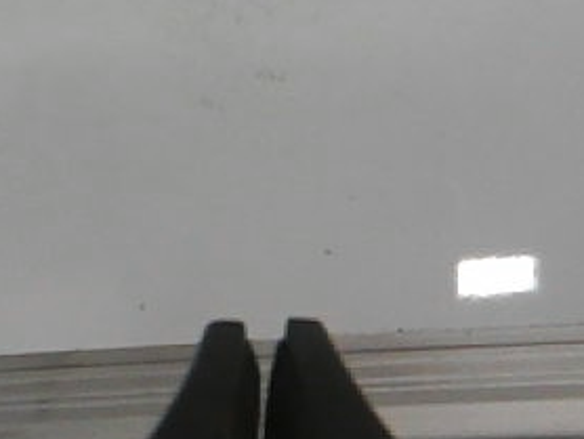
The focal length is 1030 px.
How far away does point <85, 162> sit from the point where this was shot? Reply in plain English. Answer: Approximately 20.6 centimetres.
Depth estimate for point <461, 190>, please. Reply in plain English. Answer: About 19.7 centimetres.
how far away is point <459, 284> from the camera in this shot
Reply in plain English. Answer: Approximately 19.7 centimetres.
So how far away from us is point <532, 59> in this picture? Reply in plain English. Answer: Somewhere near 19.4 centimetres.
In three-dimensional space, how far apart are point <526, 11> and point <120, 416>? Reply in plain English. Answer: It's about 10.4 centimetres.
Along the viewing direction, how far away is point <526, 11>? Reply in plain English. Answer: Its depth is about 19.4 centimetres.
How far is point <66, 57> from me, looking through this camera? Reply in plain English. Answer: 20.6 centimetres or so.
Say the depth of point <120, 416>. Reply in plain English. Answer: Depth: 18.5 centimetres.
